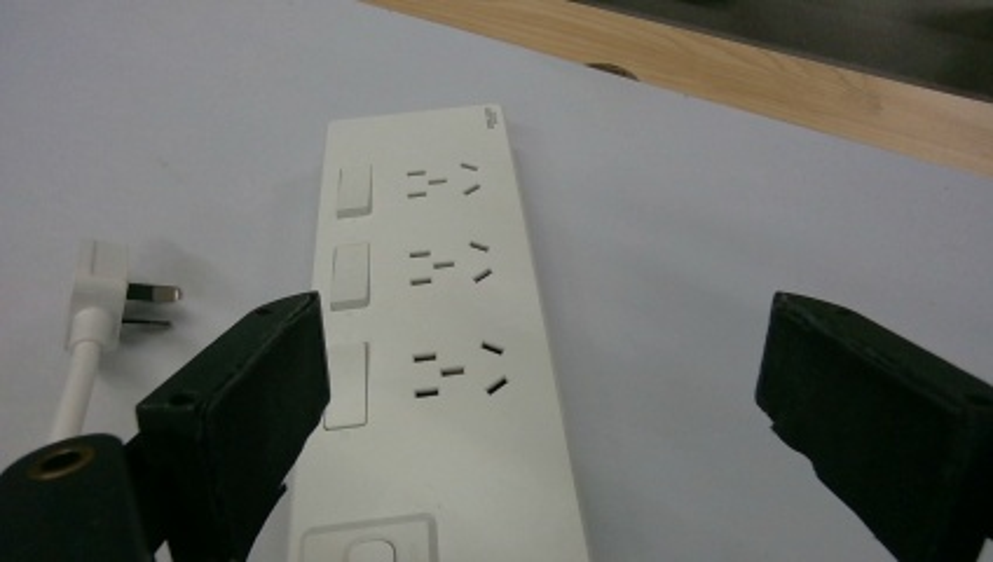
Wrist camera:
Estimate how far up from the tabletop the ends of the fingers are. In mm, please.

The tips are 86 mm up.

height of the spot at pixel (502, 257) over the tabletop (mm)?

Its height is 25 mm.

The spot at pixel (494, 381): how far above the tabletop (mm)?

It's 24 mm up.

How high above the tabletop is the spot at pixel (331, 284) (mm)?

Its height is 24 mm.

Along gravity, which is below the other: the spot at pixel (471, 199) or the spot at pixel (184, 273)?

It's the spot at pixel (184, 273).

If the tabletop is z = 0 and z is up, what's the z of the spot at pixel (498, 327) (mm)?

It's 25 mm up.

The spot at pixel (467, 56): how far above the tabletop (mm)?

It's 0 mm up.

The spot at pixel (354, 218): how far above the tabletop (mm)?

Its height is 24 mm.

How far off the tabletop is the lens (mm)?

The camera is at 184 mm.

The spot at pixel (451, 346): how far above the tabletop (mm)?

Its height is 25 mm.

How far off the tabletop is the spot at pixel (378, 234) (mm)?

It's 25 mm up.

